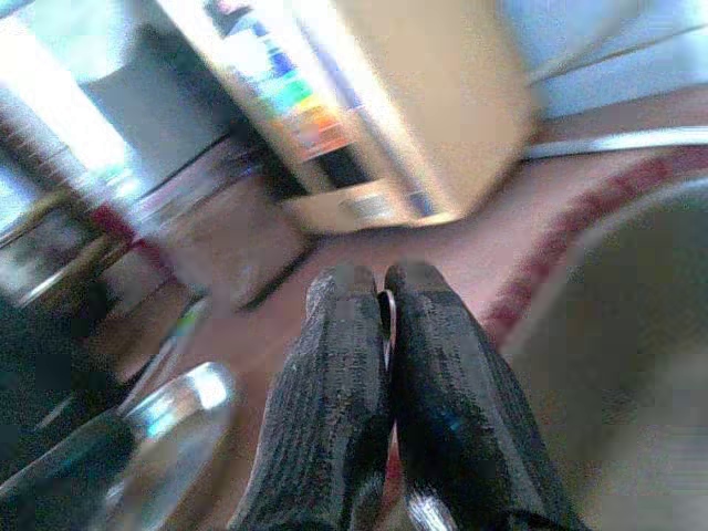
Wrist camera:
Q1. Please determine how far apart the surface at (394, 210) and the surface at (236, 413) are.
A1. 0.187 m

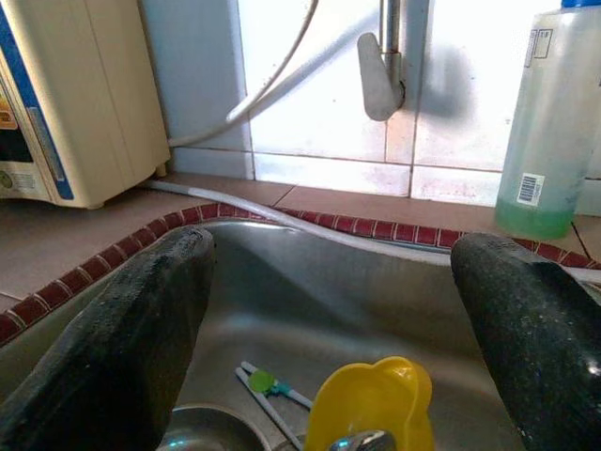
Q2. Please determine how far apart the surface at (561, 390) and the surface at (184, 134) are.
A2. 0.482 m

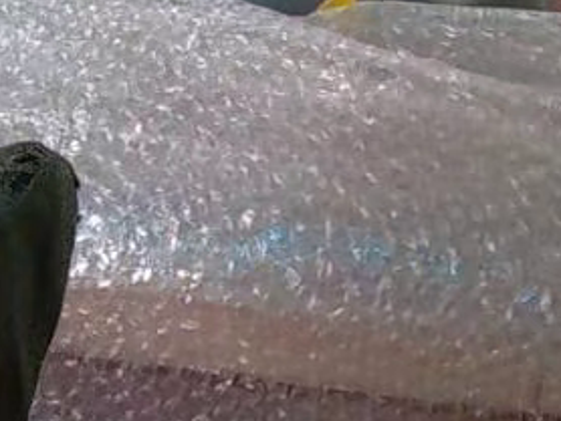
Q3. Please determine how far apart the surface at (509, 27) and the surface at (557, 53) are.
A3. 0.027 m

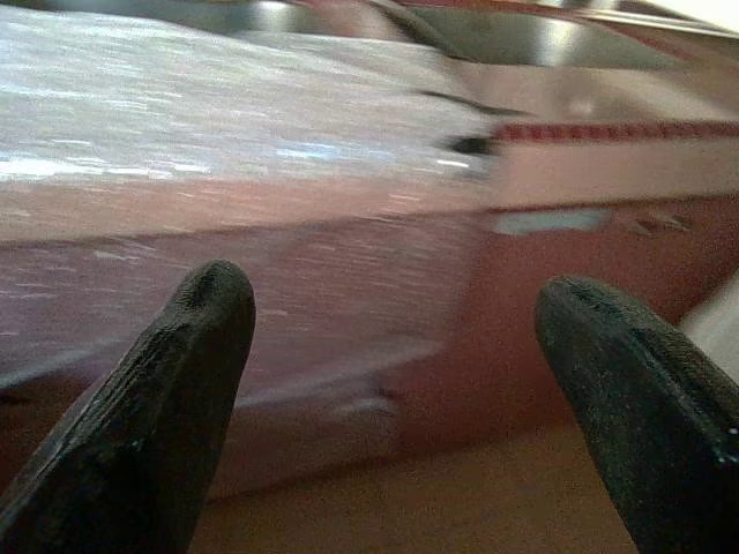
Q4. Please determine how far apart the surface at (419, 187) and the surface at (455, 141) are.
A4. 0.044 m

